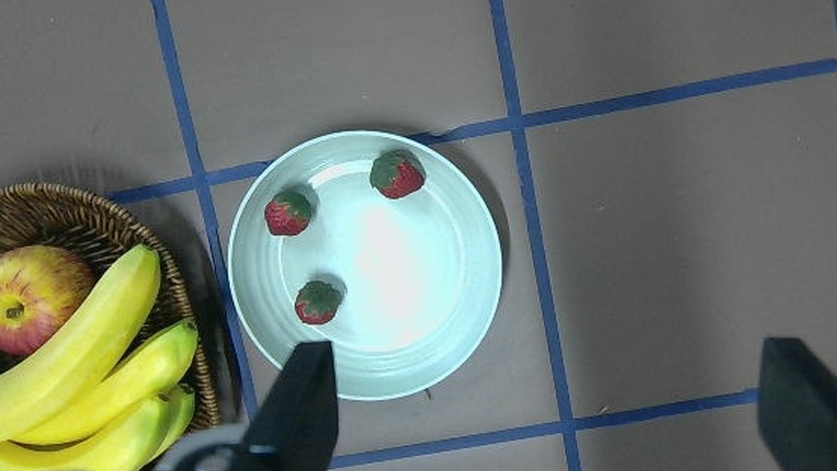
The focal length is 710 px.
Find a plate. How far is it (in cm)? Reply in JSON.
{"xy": [416, 284], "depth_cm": 52.6}
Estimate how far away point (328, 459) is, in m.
0.139
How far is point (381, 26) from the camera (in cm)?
50.5
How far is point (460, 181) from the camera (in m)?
0.504
